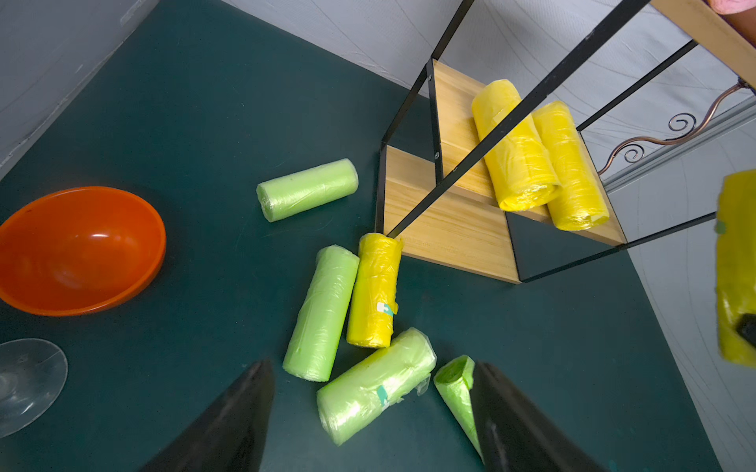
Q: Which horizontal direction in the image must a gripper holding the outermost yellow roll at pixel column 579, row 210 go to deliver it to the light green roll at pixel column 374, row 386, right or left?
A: Left
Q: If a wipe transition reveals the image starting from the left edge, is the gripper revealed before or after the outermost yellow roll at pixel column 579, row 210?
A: Before
